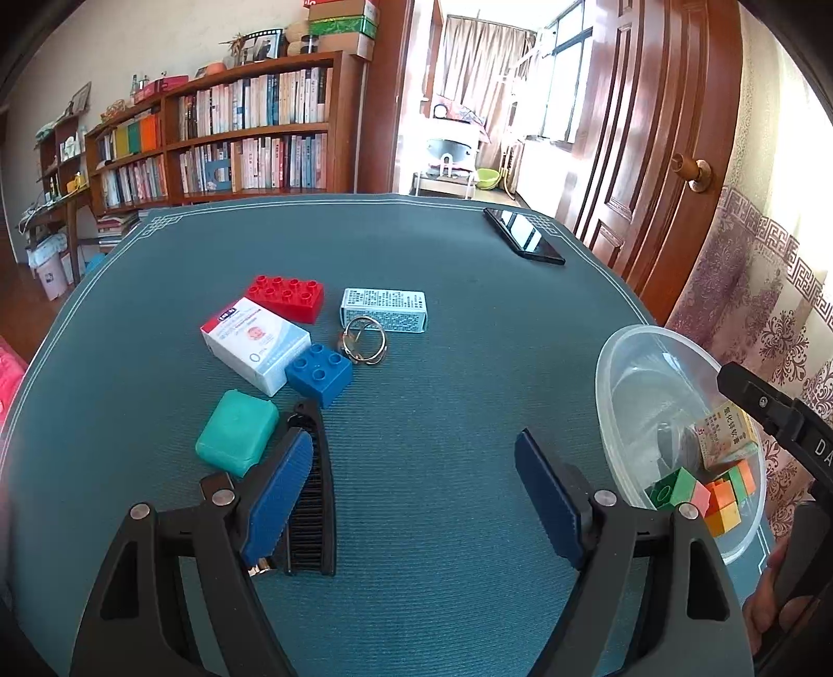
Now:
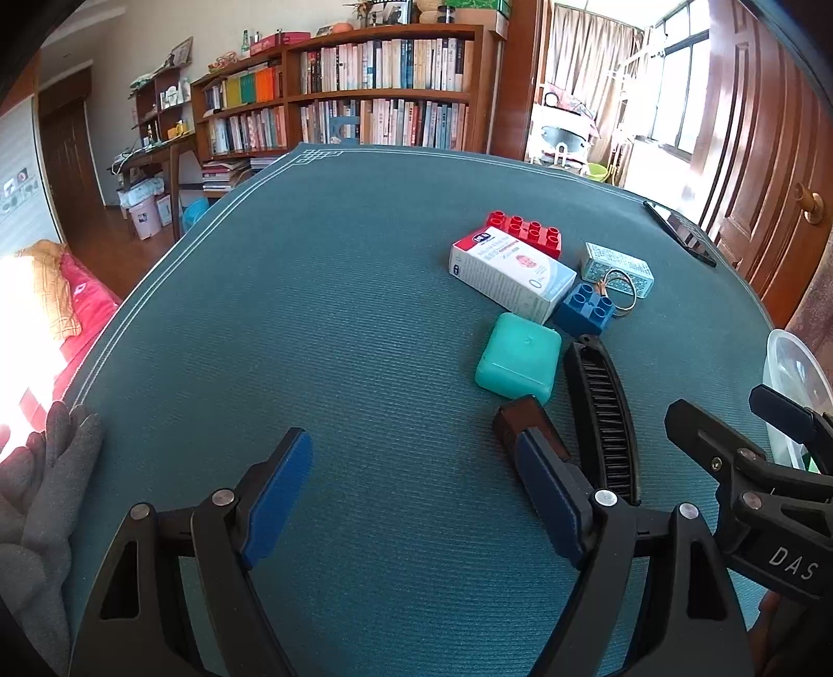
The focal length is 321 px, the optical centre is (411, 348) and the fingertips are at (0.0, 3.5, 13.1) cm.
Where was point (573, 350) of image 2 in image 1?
[283, 420]
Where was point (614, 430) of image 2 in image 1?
[312, 500]
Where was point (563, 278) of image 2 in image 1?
[289, 343]
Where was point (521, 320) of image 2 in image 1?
[240, 396]
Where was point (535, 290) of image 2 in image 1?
[252, 365]
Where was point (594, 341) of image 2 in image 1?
[311, 406]
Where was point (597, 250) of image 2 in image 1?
[355, 296]
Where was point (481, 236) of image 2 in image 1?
[226, 313]
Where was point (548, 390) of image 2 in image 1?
[249, 463]
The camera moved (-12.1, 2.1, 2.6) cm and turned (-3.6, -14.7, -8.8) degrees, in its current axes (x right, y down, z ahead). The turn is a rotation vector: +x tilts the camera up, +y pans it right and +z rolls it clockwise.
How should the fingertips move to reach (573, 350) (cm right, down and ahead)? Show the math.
Match in image 1: (283, 420)
Lens distortion: too large to triangulate
Depth ~ 16.1 cm
Right of the camera ~ 8.9 cm
Down from the camera ~ 0.1 cm
From the fingertips = (right, down, depth) - fingertips = (8.9, 0.1, 16.1) - (0.0, 3.5, 13.1) = (8.9, -3.4, 3.0) cm
Between the fingers? no
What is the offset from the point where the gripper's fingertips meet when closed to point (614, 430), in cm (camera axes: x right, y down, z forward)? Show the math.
Match in image 1: (312, 500)
Lens distortion: too large to triangulate
Depth ~ 12.8 cm
Right of the camera ~ 9.8 cm
Down from the camera ~ 4.0 cm
From the fingertips = (right, down, depth) - fingertips = (9.8, 4.0, 12.8) - (0.0, 3.5, 13.1) = (9.8, 0.5, -0.3) cm
Between the fingers? no
